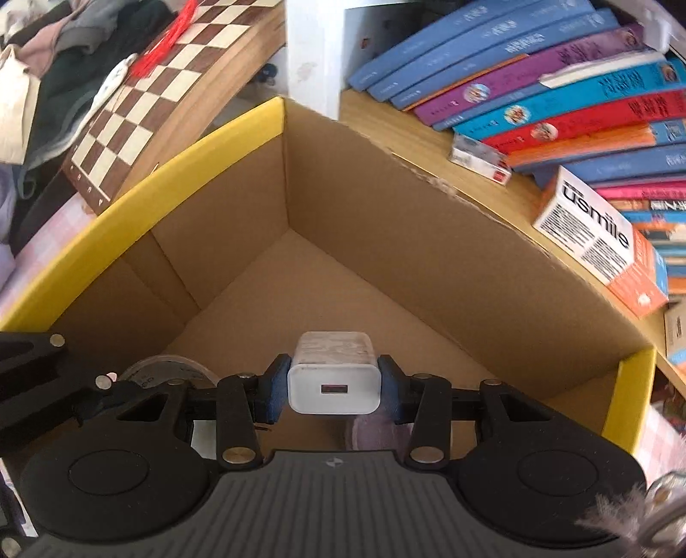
To set a cup down as far from the tape roll as possible, which side of the image should it go on, right or left? Return JSON.
Answer:
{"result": "right"}
Does a leftward nudge carry the tape roll away from the centre or toward the centre of the image? Return JSON.
Answer:
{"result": "away from the centre"}
To find the orange-white carton seen at (600, 241) in a copy of this photo rotated 180 degrees, should you look on the right or left? Return JSON.
Answer:
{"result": "left"}
If you counted objects on each side of the photo's vertical midline, which side's count, left or right, would leave out the orange-white carton seen at (600, 241)? Return JSON.
Answer:
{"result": "left"}
